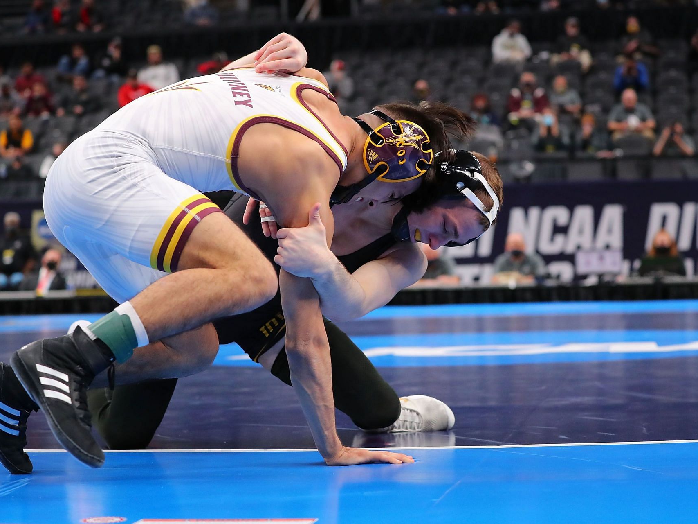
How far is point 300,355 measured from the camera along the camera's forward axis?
8.51ft

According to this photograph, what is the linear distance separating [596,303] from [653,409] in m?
6.06

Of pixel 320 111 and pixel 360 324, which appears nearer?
pixel 320 111

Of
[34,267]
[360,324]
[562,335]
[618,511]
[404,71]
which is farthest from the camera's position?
[404,71]

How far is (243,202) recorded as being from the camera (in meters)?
3.37

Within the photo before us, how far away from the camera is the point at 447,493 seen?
87.0 inches

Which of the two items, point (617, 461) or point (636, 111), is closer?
point (617, 461)

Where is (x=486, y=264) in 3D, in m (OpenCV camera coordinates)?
(1.60, 0.03, 10.19)

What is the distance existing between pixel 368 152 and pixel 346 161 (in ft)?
0.36

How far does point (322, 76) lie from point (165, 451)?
1.37 metres

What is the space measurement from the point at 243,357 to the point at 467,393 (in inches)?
89.3

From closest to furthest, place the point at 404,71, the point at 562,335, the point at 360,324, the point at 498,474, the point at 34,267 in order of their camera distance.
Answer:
1. the point at 498,474
2. the point at 562,335
3. the point at 360,324
4. the point at 34,267
5. the point at 404,71

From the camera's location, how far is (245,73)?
276cm

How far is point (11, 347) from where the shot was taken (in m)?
6.17

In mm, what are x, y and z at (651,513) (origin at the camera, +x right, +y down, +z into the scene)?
(675, 562, 1953)

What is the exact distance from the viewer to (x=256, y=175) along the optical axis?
244cm

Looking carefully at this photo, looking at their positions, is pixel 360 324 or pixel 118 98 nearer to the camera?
pixel 360 324

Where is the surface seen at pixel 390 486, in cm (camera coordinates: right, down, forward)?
(11, 59, 231)

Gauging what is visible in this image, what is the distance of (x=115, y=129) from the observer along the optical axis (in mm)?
2501

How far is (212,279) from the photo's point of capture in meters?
2.25

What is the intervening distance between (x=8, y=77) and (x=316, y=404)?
14.7m

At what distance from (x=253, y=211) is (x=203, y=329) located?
624 mm

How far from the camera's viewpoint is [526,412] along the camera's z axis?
3.40 m
